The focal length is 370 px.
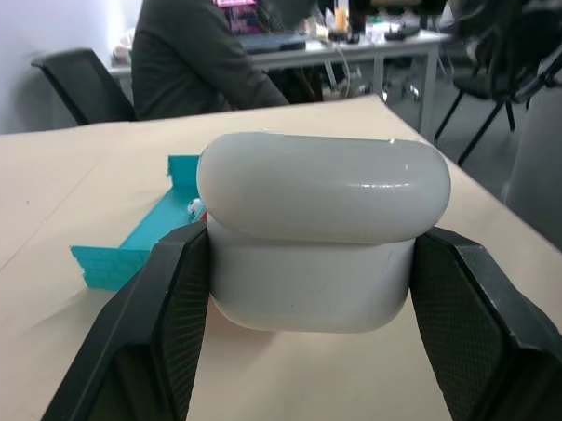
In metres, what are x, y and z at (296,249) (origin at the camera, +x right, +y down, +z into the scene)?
(0.003, 0.009, 0.084)

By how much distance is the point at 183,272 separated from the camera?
73 millimetres

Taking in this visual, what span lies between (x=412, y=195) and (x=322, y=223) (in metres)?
0.02

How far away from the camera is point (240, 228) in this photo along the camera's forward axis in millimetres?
79

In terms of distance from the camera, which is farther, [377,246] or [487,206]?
[487,206]

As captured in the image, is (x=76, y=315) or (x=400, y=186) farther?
(x=76, y=315)

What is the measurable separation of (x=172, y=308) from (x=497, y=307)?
56 millimetres

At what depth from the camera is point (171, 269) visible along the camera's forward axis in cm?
7.2

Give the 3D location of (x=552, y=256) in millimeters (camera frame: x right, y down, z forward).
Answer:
(219, 37, 291)

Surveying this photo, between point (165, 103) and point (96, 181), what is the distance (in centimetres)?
51.1

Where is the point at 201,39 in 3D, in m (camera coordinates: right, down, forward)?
(-0.191, -0.413, 0.878)

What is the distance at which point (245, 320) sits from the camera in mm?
91

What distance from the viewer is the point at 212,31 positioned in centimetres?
88.0

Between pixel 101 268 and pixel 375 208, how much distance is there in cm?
26.9

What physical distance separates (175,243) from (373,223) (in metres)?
0.04

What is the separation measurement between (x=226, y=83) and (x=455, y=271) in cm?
91.7

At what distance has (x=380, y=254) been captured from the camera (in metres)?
0.08

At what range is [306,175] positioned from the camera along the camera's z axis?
74mm

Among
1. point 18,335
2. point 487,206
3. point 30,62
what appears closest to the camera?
point 18,335

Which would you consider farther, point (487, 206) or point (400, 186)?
point (487, 206)

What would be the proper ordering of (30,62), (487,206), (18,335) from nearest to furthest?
(18,335), (487,206), (30,62)

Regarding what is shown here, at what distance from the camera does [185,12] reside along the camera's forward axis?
86.3cm

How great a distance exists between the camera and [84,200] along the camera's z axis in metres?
0.46
